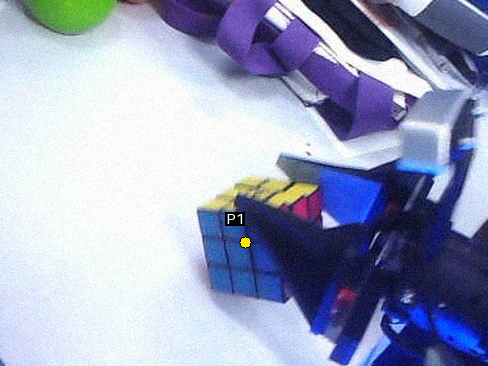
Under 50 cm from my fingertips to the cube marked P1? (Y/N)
Y
